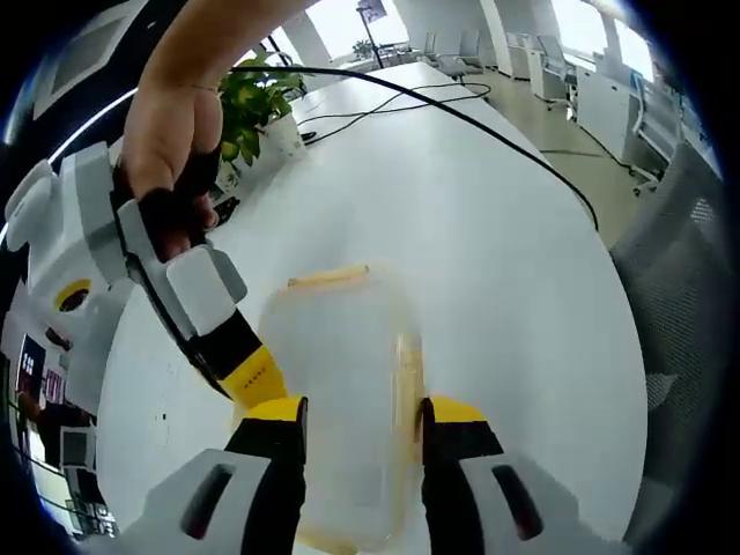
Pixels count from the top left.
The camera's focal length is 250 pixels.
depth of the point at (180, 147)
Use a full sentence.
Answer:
The camera is separated from the point at (180, 147) by 7.3 cm.
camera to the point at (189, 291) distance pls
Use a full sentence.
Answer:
The point at (189, 291) sits 7.4 cm from the camera.
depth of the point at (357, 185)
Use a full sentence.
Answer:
From the viewpoint of this photo, the point at (357, 185) is 34.7 cm away.
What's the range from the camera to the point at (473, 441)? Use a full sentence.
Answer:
From the viewpoint of this photo, the point at (473, 441) is 6.2 cm away.
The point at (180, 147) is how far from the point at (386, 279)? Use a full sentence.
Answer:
The Euclidean distance from the point at (386, 279) to the point at (180, 147) measures 20.4 cm.
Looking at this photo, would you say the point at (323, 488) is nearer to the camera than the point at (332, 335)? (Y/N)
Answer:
Y
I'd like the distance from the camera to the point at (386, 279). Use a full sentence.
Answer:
In this image, the depth of the point at (386, 279) is roughly 23.9 cm.
